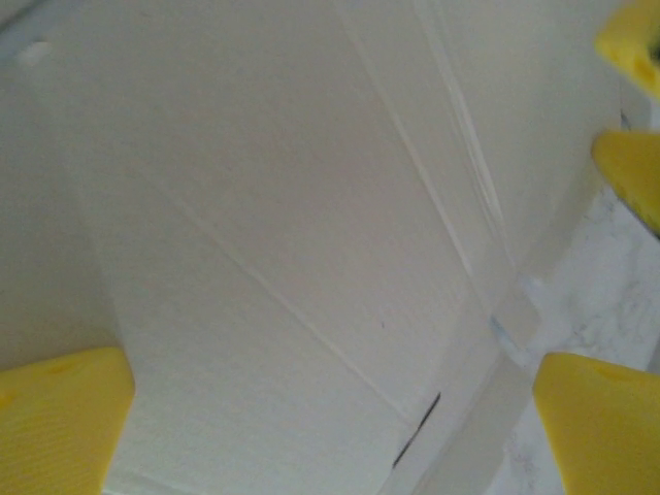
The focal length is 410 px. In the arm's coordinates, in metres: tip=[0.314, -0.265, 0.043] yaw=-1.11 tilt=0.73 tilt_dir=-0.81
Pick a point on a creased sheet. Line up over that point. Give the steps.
Creased sheet: pixel (288, 237)
Going straight down, the gripper lands at: (263, 321)
Gap right in the image ≈ 0.008 m
Gap up in the image ≈ 0.024 m
Image right, in the arm's axes = (cos(yaw), sin(yaw)) = (cos(-1.11), sin(-1.11)) = (0.445, -0.896)
Image up, in the arm's axes = (-sin(yaw), cos(yaw)) = (0.896, 0.445)
Move = gap right × image right + gap up × image up = 0.008 × (0.445, -0.896) + 0.024 × (0.896, 0.445) = (0.025, 0.004) m
Goal = tip + move = (0.314, -0.265) + (0.025, 0.004) = (0.339, -0.261) m
Length of the move = √(0.025² + 0.004²) = 0.025 m
Lined up already (within 0.02 m)? 0.025 ≥ 0.02, so no
